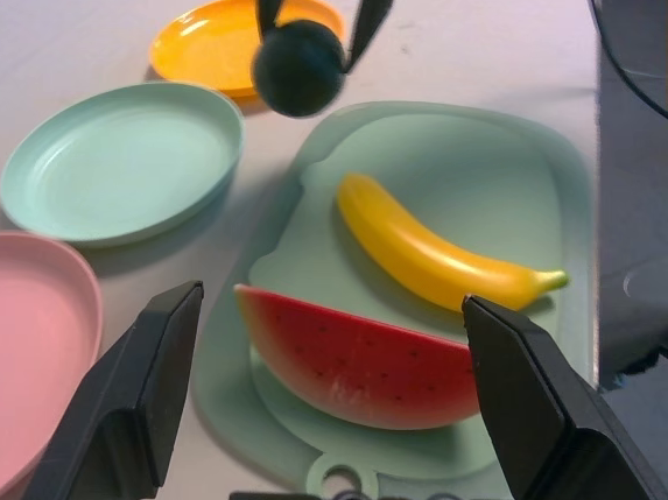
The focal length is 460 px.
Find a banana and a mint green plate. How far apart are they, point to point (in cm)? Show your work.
Banana: pixel (433, 267), depth ≈ 24.6 cm
Mint green plate: pixel (125, 164), depth ≈ 37.1 cm
Difference across the image ≈ 22.8 cm
Depth difference = 37.1 - 24.6 = 12.5 cm
Straight-line distance = sqrt(difference across the image^2 + depth difference^2) = sqrt(22.8^2 + 12.5^2) = 26.0 cm
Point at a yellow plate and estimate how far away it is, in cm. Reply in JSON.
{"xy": [208, 46], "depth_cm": 48.6}
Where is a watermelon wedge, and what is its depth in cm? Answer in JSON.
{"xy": [371, 372], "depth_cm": 19.3}
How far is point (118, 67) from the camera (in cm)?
48.5
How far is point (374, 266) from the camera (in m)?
0.283
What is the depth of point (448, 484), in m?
0.201
